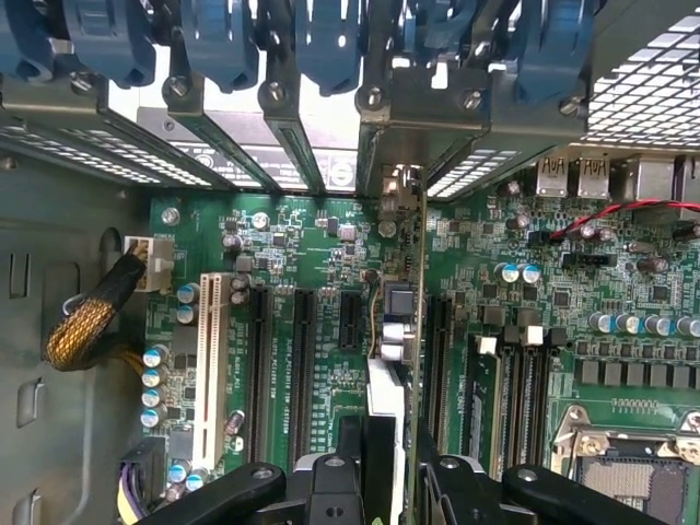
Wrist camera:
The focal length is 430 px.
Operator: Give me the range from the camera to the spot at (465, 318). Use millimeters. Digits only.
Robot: 200
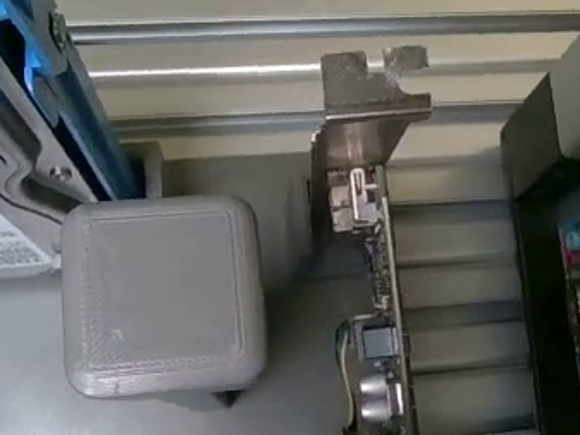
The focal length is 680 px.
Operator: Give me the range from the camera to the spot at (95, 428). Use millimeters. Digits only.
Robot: 222
